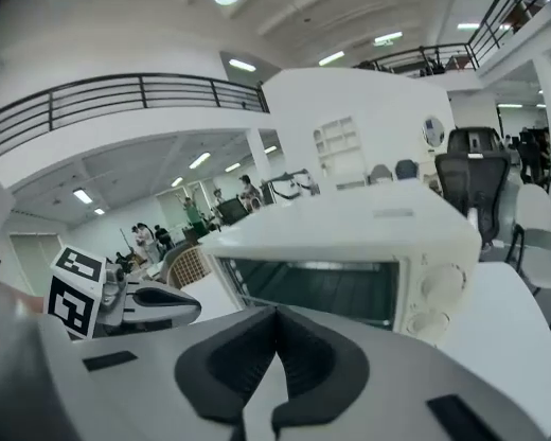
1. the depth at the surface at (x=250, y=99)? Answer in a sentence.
The depth of the surface at (x=250, y=99) is 3.60 metres.
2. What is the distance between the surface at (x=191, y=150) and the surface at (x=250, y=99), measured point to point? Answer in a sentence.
Taking depth into account, the surface at (x=191, y=150) and the surface at (x=250, y=99) are 2.01 metres apart.
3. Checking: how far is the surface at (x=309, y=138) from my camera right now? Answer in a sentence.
Relative to the camera, the surface at (x=309, y=138) sits at a depth of 3.45 metres.
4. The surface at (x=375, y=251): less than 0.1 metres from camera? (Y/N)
N
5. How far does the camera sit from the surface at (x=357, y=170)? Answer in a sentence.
The surface at (x=357, y=170) sits 3.17 metres from the camera.
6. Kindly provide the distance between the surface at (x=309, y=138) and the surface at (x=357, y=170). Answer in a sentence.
The direct distance between the surface at (x=309, y=138) and the surface at (x=357, y=170) works out to 1.31 metres.
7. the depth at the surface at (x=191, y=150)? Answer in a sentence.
Measured from the camera, the surface at (x=191, y=150) is 3.61 metres away.
